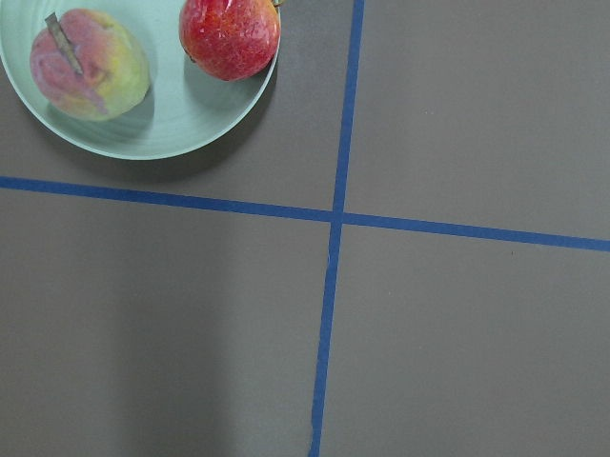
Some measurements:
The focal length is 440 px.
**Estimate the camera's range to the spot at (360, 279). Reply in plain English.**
The spot at (360, 279) appears at a camera distance of 15.8 in.

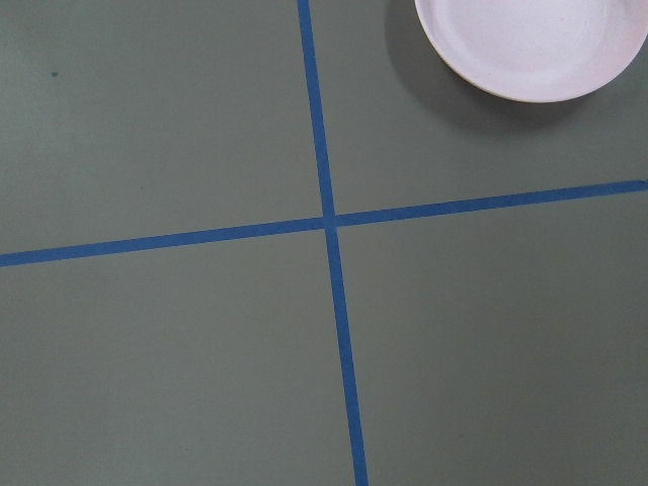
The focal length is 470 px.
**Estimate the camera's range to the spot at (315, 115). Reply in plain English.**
The spot at (315, 115) appears at a camera distance of 15.8 in.

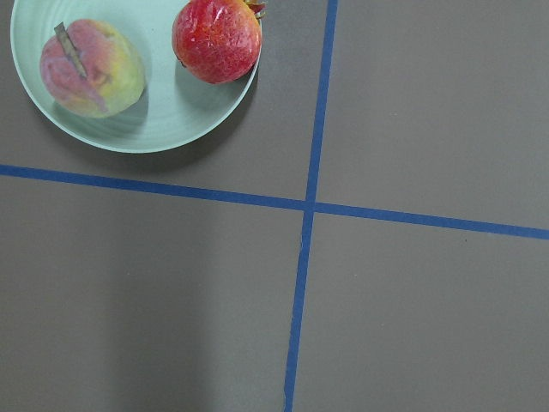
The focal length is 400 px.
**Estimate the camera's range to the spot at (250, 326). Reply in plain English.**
The spot at (250, 326) appears at a camera distance of 15.5 in.

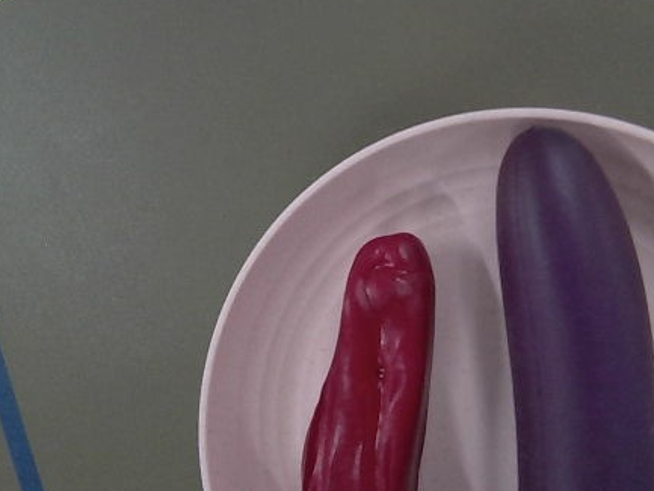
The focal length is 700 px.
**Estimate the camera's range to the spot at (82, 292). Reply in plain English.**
The spot at (82, 292) appears at a camera distance of 11.2 in.

